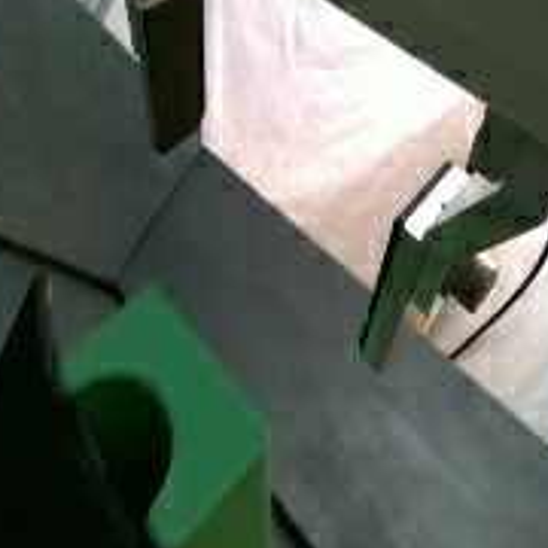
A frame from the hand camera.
In three-dimensional space, how far apart are the spot at pixel column 479, row 436 and the spot at pixel column 150, row 522? Use mm.

Measured point to point, the spot at pixel column 479, row 436 and the spot at pixel column 150, row 522 are 345 millimetres apart.

Let me check the distance from the spot at pixel column 47, row 348 to the spot at pixel column 321, row 452. Use mm.

The spot at pixel column 321, row 452 lies at a distance from the spot at pixel column 47, row 348 of about 259 millimetres.

i need the depth for the spot at pixel column 479, row 436
Use mm.

The scene depth at the spot at pixel column 479, row 436 is 392 millimetres.

camera to the spot at pixel column 50, row 44 distance pls
Use mm.

Seen from the camera, the spot at pixel column 50, row 44 lies at a depth of 426 millimetres.

Compute the depth of the spot at pixel column 394, row 327 in camera coordinates. Use mm.

The spot at pixel column 394, row 327 is at a depth of 123 millimetres.

